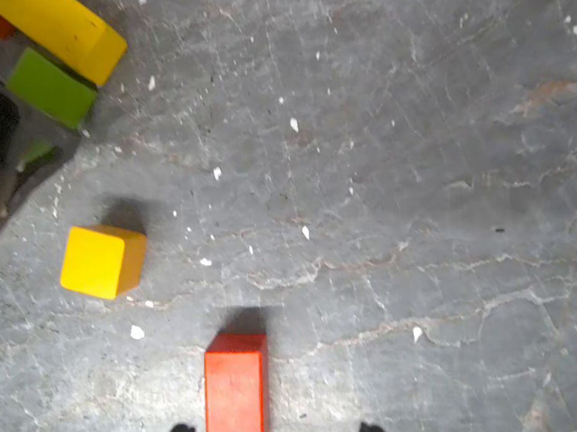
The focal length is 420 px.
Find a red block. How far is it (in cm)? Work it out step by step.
Location: (235, 358)
Opposite edges: (206, 407), (268, 405)
Apparent size = √((268 - 206)² + (407 - 405)²) = 62 px
True size ≈ 3.1 cm
Distance from the camera = focal length · true size / apparent size = 420 · 3.1 / 62 = 21.0 cm
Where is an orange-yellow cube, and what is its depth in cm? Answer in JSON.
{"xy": [105, 251], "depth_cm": 21.2}
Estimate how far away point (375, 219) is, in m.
0.233
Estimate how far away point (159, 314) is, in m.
0.242
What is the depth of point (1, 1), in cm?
21.8
